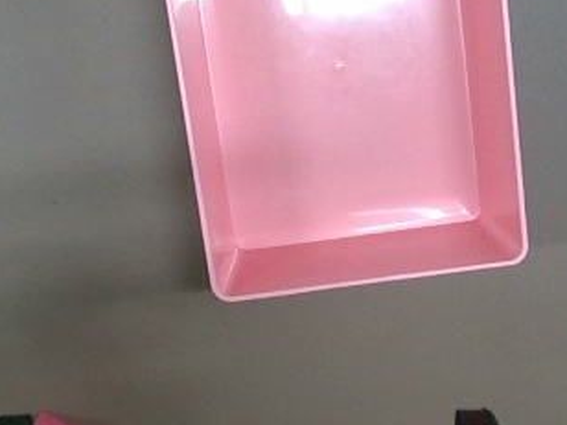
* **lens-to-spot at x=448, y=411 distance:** 67.2 cm
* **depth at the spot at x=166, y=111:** 61.3 cm
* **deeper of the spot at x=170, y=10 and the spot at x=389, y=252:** the spot at x=389, y=252
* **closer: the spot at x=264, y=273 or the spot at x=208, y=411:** the spot at x=264, y=273
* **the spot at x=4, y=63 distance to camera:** 60.7 cm
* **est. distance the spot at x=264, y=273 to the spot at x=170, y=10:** 21.9 cm
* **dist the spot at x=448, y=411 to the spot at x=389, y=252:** 18.8 cm
